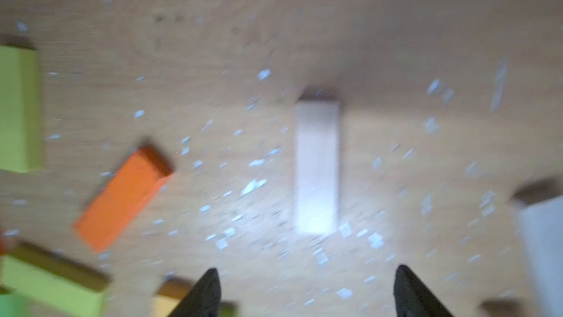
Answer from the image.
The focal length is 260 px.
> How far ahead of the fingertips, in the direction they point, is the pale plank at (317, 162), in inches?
Around 3.7 in.
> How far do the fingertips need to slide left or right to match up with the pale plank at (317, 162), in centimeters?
1.1 cm right.
